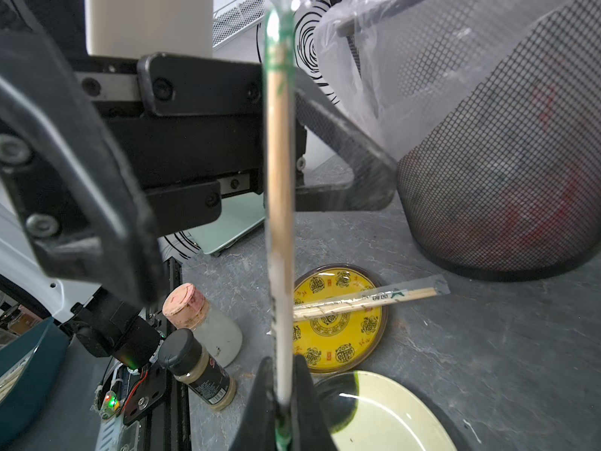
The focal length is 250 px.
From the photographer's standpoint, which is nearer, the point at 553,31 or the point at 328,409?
the point at 553,31

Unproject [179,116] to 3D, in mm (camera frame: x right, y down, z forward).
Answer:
(-49, -41, 97)

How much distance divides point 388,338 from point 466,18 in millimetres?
265

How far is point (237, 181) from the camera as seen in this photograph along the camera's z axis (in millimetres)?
134

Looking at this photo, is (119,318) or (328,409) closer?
(328,409)

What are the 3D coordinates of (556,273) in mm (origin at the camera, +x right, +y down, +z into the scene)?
(249, 44, 267)

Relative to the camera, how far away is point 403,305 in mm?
309

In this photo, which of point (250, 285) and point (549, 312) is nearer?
point (549, 312)

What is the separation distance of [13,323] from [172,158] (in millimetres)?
919

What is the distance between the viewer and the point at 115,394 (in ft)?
1.204

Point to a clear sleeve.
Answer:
(277, 51)

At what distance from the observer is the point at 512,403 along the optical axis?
212mm

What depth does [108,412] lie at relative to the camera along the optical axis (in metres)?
0.342

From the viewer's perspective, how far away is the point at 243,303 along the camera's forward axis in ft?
1.400

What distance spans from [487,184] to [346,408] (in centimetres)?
22.7

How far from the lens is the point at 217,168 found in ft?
0.388

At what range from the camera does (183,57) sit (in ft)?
0.299

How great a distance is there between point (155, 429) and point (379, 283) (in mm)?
337
